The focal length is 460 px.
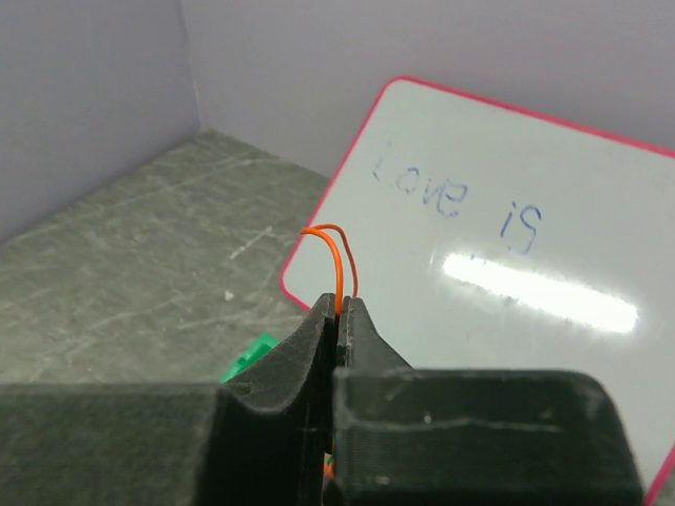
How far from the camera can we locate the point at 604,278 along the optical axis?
384 mm

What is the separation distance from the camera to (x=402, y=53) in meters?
0.550

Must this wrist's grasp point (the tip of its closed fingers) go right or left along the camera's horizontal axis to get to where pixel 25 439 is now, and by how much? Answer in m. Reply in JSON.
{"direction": "left", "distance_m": 0.023}

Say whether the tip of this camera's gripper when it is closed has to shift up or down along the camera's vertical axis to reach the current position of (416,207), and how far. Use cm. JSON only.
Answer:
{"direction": "up", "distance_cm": 6.8}

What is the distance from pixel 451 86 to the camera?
53.5 cm

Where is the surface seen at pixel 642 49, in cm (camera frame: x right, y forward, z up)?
(27.8, 39.8, 18.6)

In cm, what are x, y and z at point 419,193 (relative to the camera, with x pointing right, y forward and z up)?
(8.9, 49.4, 6.5)

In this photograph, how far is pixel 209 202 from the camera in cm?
70.5

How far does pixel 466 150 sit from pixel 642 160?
6.40 inches

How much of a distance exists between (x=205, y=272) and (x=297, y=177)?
234mm

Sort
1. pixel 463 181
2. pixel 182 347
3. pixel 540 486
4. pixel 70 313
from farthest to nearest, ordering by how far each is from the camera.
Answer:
1. pixel 70 313
2. pixel 182 347
3. pixel 463 181
4. pixel 540 486

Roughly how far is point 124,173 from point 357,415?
0.845 m

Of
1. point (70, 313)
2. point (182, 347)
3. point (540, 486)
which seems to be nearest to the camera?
point (540, 486)

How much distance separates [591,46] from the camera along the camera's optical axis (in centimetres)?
42.2

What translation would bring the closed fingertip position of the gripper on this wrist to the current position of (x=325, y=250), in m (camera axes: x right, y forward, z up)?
(-0.015, 0.390, 0.021)

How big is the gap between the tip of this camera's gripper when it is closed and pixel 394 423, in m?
0.118

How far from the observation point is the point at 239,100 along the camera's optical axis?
30.68 inches

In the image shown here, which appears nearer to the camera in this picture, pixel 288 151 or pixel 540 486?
pixel 540 486

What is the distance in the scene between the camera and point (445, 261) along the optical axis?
46.1cm

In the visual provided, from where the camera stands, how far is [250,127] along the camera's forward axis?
802mm

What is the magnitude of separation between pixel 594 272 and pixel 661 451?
147 mm

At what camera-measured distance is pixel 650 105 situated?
1.373 feet

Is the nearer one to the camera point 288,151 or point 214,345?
point 214,345

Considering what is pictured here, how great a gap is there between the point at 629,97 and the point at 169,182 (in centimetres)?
63.7

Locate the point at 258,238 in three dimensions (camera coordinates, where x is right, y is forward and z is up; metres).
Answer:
(-0.109, 0.646, 0.020)

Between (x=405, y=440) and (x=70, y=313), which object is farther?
(x=70, y=313)

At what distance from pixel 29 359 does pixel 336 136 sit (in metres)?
0.480
